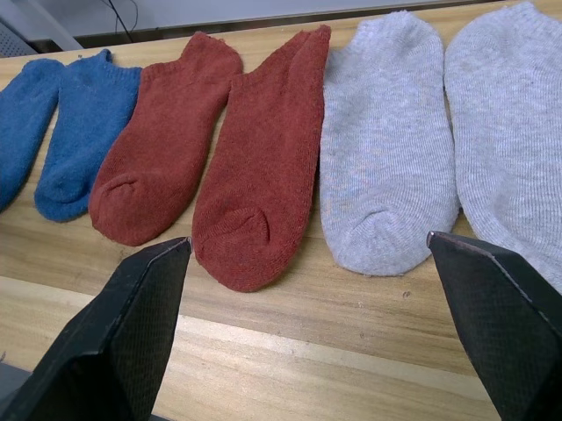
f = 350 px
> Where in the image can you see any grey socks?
(386,167)
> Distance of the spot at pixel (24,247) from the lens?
0.27 m
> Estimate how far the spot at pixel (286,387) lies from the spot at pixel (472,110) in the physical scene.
0.19 m
